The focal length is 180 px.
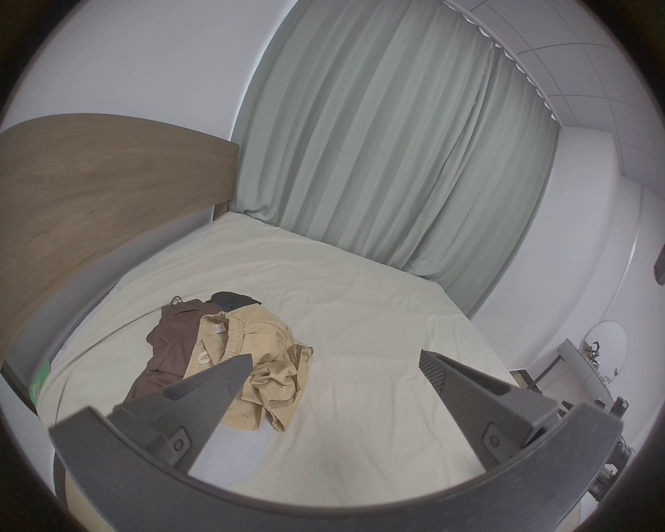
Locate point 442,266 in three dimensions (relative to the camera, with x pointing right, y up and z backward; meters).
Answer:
(1.024, -0.002, -1.521)

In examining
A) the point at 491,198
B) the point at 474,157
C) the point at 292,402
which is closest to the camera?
the point at 292,402

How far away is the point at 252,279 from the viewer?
26.50 inches

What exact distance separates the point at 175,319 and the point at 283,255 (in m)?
0.645

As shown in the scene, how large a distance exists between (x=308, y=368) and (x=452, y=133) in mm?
1726

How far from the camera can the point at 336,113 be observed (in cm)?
96.6

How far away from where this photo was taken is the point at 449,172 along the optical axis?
1119 mm

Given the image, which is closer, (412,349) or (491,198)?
(412,349)

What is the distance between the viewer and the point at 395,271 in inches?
56.90

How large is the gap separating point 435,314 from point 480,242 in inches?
41.00

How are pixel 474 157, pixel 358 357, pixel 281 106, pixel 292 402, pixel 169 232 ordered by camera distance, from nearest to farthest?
pixel 292 402, pixel 358 357, pixel 169 232, pixel 281 106, pixel 474 157

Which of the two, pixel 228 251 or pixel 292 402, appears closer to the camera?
pixel 292 402

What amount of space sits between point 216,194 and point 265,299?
78.5cm

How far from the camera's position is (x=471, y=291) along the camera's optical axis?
168.1 centimetres

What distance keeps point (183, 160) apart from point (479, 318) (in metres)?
2.850

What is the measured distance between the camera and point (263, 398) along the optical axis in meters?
0.261

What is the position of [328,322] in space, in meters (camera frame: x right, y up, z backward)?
(-0.013, -0.204, -0.638)

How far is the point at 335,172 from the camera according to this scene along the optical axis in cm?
114.1

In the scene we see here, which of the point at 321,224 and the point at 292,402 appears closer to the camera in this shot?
the point at 292,402

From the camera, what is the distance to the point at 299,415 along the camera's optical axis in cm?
33.3

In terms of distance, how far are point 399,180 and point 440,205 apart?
397 millimetres

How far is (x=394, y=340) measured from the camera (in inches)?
26.68

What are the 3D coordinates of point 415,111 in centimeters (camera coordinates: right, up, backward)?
(58.2, 108.8, -94.3)
